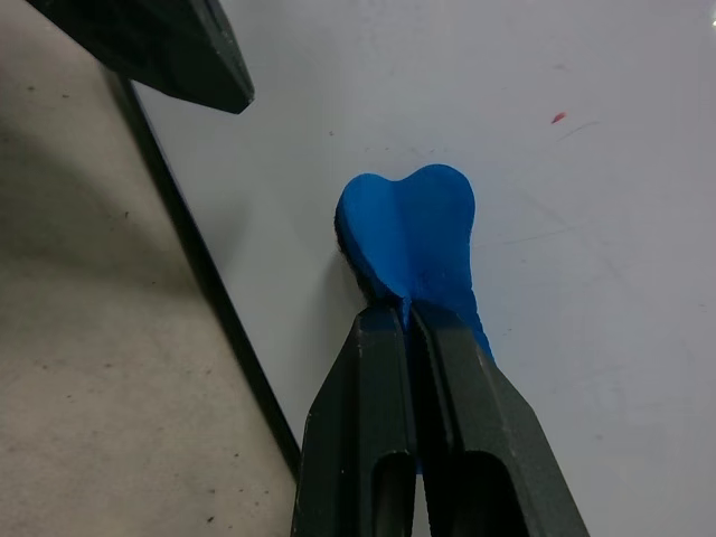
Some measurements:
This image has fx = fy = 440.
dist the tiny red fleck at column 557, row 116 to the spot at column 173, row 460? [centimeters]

13.9 cm

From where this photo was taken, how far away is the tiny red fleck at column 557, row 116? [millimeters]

117 mm

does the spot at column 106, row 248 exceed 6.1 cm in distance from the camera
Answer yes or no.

yes

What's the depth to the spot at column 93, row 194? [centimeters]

14.3 cm

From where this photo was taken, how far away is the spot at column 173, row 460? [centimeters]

11.9 cm

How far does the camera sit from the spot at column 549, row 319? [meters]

0.112 m

